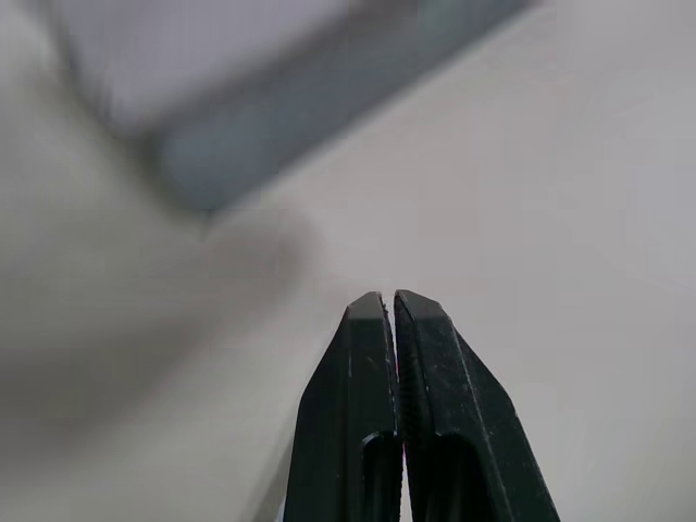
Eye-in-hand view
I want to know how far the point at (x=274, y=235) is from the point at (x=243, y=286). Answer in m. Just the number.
0.016
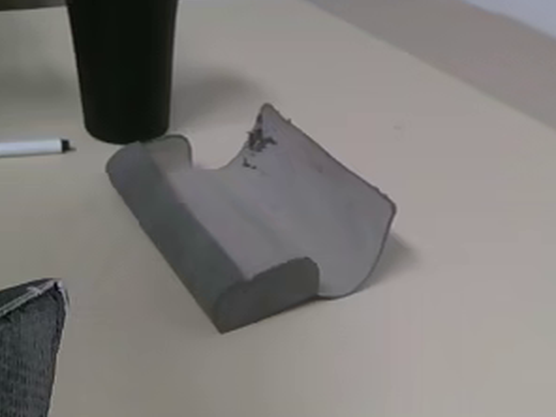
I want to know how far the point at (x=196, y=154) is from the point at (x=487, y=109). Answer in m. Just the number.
0.251
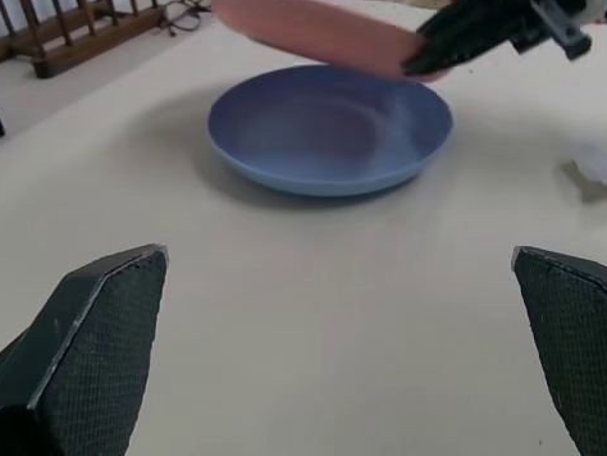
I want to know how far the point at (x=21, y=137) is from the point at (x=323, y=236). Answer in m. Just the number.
0.286
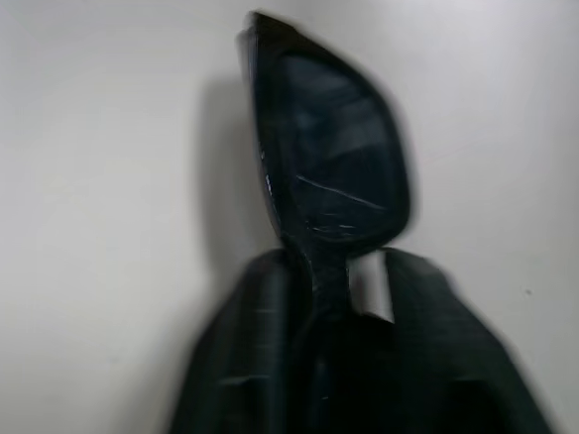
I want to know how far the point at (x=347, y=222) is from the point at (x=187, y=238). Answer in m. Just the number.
0.041
